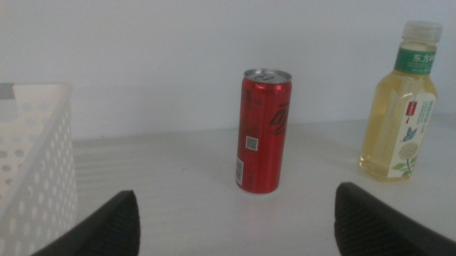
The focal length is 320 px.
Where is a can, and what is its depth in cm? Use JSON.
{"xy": [263, 131], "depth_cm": 35.5}
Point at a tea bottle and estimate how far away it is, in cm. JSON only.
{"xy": [402, 114], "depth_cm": 39.4}
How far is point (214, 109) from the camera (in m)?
0.569
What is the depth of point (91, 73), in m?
0.494
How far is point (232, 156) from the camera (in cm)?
49.0
